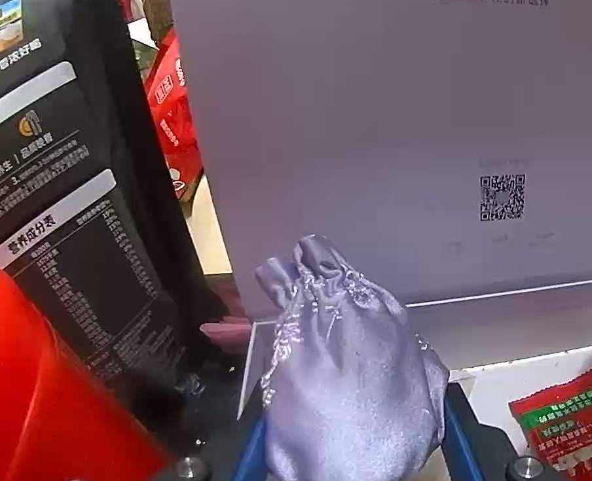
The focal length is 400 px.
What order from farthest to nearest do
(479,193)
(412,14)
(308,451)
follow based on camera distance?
1. (479,193)
2. (412,14)
3. (308,451)

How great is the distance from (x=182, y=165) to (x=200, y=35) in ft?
0.491

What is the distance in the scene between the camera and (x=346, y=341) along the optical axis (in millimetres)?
96

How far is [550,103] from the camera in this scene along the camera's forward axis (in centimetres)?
11.8

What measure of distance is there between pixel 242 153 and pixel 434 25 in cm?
8.0

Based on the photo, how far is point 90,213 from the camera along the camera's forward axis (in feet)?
0.483

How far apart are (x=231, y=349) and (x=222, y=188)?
0.103m

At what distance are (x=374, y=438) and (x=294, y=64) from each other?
0.115 meters

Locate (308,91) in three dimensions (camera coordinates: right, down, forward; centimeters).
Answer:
(0.3, -5.1, 13.0)

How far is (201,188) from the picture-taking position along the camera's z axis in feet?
0.865

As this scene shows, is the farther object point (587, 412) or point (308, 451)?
point (587, 412)

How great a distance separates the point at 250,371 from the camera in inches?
6.10

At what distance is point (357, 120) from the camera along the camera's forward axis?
13.2 centimetres

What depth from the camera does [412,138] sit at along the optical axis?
13.2 centimetres

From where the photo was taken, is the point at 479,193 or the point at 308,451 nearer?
the point at 308,451

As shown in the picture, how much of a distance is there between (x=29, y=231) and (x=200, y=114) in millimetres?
79

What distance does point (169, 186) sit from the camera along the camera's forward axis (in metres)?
0.176

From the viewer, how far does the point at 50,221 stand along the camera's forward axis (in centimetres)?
13.6

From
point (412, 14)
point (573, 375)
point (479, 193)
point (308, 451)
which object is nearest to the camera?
point (308, 451)

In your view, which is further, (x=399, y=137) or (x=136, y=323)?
(x=136, y=323)

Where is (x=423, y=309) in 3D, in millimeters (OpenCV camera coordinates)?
(53, 28, 160)

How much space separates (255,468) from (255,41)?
0.417 feet

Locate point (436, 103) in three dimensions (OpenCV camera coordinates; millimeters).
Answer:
(46, -48, 126)
